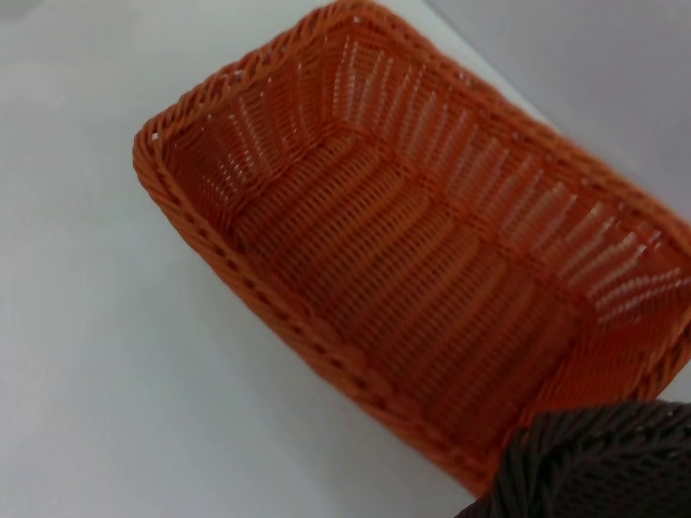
Q: Does pixel (446, 165) lie farther from the camera than pixel (147, 463)?
A: yes
Q: Need the farther of pixel (161, 94) and pixel (347, 491) from the camera. Tell me briefly.
A: Farther: pixel (161, 94)
Q: How much distance separates the camera from pixel (195, 189)? Use centimeters. Roughly is fine. Tell me briefly.
A: 41 cm or so.
Q: Camera distance of pixel (216, 455)? Use centimeters. Roughly is fine. Tell me briefly.
A: Approximately 37 cm.
Q: What's the depth of pixel (109, 203) in this frame? Use centimeters. Roughly is fine. Tell me briefly.
A: I'd say 44 cm.
Q: what is distance between pixel (161, 94) and pixel (446, 165)
Use centimeters. Roughly is fine. Tell me briefly.
A: roughly 22 cm
